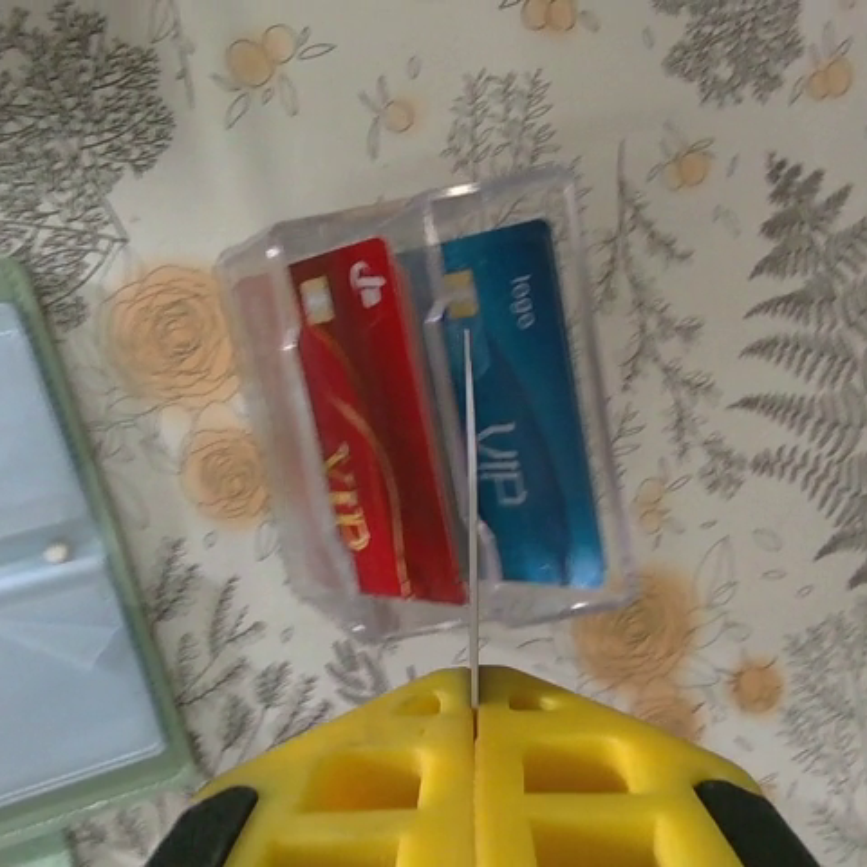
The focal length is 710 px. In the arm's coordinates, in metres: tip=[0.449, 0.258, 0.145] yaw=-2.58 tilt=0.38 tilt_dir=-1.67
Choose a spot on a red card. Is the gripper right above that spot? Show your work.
Red card: at (372, 434)
Going straight down, the gripper lands at: (382, 526)
Gap right in the image ≈ -0.002 m
Gap up in the image ≈ 0.024 m
Image right, in the arm's axes = (cos(yaw), sin(yaw)) = (cos(-2.58), sin(-2.58)) = (-0.846, -0.533)
Image up, in the arm's axes = (-sin(yaw), cos(yaw)) = (0.533, -0.846)
Move = gap right · image right + gap up · image up = -0.002 · (-0.846, -0.533) + 0.024 · (0.533, -0.846) = (0.014, -0.019) m
Target = tip + move = (0.449, 0.258) + (0.014, -0.019) = (0.463, 0.239) m
Distance to move = √(0.014² + (-0.019)²) = 0.024 m
Lined up (within 0.02 m)? 0.024 ≥ 0.02, so no
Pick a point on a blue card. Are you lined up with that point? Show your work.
Blue card: at (521, 425)
Going straight down, the gripper lands at: (382, 526)
Gap right in the image ≈ 0.033 m
Gap up in the image ≈ 0.026 m
Image right, in the arm's axes = (cos(yaw), sin(yaw)) = (cos(-2.58), sin(-2.58)) = (-0.846, -0.533)
Image up, in the arm's axes = (-sin(yaw), cos(yaw)) = (0.533, -0.846)
Move = gap right · image right + gap up · image up = 0.033 · (-0.846, -0.533) + 0.026 · (0.533, -0.846) = (-0.014, -0.040) m
Target = tip + move = (0.449, 0.258) + (-0.014, -0.040) = (0.435, 0.218) m
Distance to move = √((-0.014)² + (-0.040)²) = 0.042 m
Lined up (within 0.02 m)? 0.042 ≥ 0.02, so no
